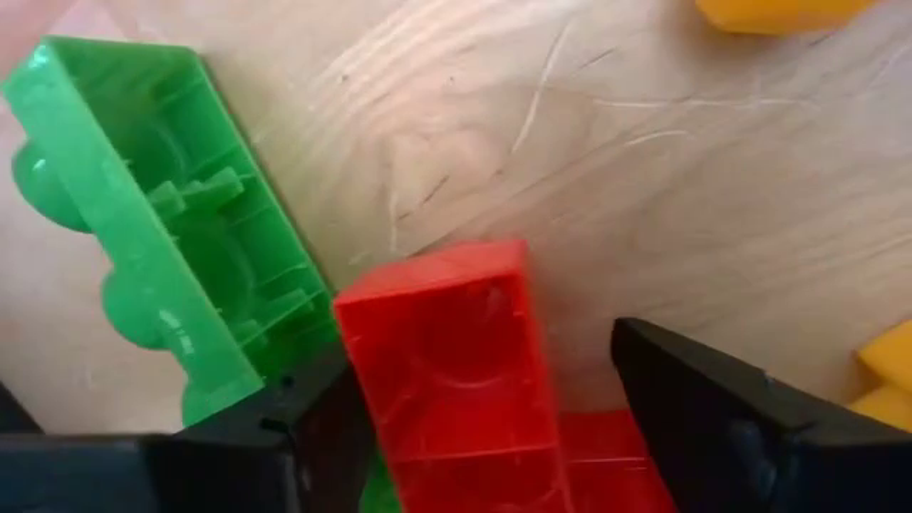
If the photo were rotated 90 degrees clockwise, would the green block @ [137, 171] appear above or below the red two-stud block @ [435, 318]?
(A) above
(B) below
(A)
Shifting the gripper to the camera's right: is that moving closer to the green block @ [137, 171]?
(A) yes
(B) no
(B)
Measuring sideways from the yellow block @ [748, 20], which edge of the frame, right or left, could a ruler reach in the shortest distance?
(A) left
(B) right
(B)
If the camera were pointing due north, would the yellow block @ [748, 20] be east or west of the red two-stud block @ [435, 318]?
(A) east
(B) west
(A)
